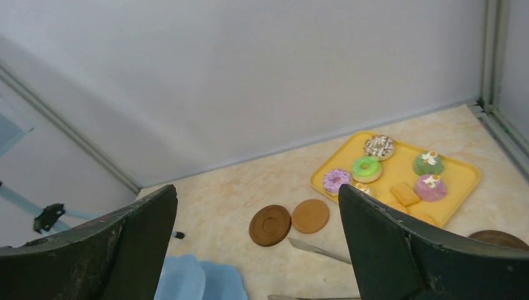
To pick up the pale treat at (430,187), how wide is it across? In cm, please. Just about 5.1 centimetres.
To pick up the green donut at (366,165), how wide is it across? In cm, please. Just about 6.3 centimetres.
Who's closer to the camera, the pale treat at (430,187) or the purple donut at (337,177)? The pale treat is nearer.
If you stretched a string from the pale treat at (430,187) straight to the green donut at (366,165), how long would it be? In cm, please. Close to 14.6 centimetres.
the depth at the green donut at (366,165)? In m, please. I'd estimate 0.628 metres.
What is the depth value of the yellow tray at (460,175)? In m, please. 0.536 metres, roughly.
